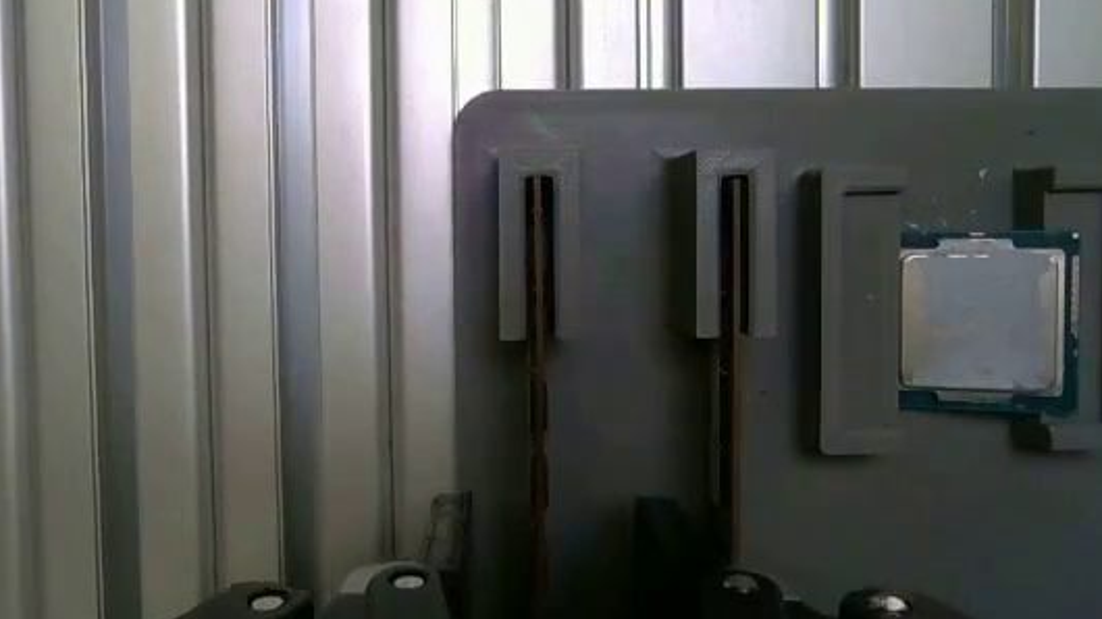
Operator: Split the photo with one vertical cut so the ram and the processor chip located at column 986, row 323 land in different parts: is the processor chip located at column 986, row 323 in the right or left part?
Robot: right
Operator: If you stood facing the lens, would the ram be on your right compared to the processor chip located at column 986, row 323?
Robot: yes
